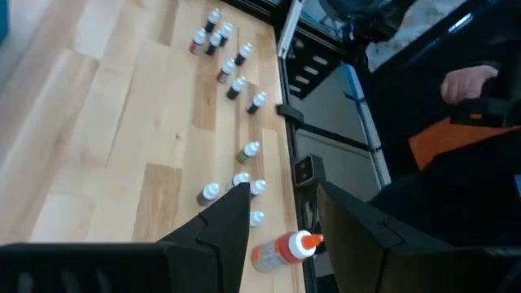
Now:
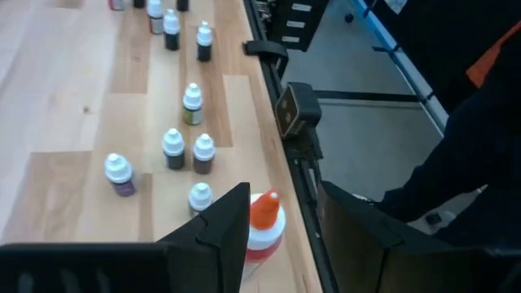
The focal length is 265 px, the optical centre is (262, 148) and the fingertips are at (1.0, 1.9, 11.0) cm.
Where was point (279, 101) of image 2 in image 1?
[299, 161]
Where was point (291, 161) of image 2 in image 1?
[297, 203]
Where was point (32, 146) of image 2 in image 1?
[147, 158]
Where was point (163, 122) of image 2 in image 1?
[224, 156]
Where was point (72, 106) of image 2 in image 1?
[168, 131]
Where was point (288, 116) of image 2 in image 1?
[304, 175]
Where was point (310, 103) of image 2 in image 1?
[320, 172]
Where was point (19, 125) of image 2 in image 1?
[138, 140]
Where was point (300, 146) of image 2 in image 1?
[307, 196]
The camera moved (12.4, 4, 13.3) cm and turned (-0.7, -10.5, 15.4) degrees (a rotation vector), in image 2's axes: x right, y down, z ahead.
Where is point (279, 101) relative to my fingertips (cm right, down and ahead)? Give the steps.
Match in image 1: (299, 161)
Lens distortion: small
With the camera's turn undone = (299, 161) rotated by (0.7, 10.5, -15.4) degrees = (352, 141)
Disparity in x = 352 − 279 = 73 px
Pixels from centre = 352 − 262 = 90 px
Depth = (focal length × move right − pixels from centre × move ahead) / disparity = (265 × 12.4 − 90 × 13.3) / 73 = (3286 − 1197) / 73 = 2089 / 73 = 28.6 cm
Right of the camera = (x − centre x) × depth / focal length = (279 − 262) × 28.6 / 265 = 1.8 cm
Down from the camera = (y − centre y) × depth / focal length = (101 − 148) × 28.6 / 265 = -5.1 cm
Offset = (right, down, depth) − fingertips = (1.8, -5.1, 28.6) − (1.0, 1.9, 11.0) = (0.8, -7.0, 17.6) cm
If I closed now, would that point be between the fingertips? no
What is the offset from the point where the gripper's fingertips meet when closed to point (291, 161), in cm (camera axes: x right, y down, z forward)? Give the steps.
Match in image 1: (297, 203)
Lens distortion: small
With the camera's turn undone = (297, 203) rotated by (0.7, 10.5, -15.4) degrees = (361, 184)
Disparity in x = 361 − 291 = 70 px
Pixels from centre = 361 − 262 = 99 px
Depth = (focal length × move right − pixels from centre × move ahead) / disparity = (265 × 12.4 − 99 × 13.3) / 70 = (3286 − 1316.7) / 70 = 1969.3 / 70 = 28.1 cm
Right of the camera = (x − centre x) × depth / focal length = (291 − 262) × 28.1 / 265 = 3.1 cm
Down from the camera = (y − centre y) × depth / focal length = (161 − 148) × 28.1 / 265 = 1.4 cm
Offset = (right, down, depth) − fingertips = (3.1, 1.4, 28.1) − (1.0, 1.9, 11.0) = (2.1, -0.5, 17.1) cm
If I closed now, would that point be between the fingertips? no
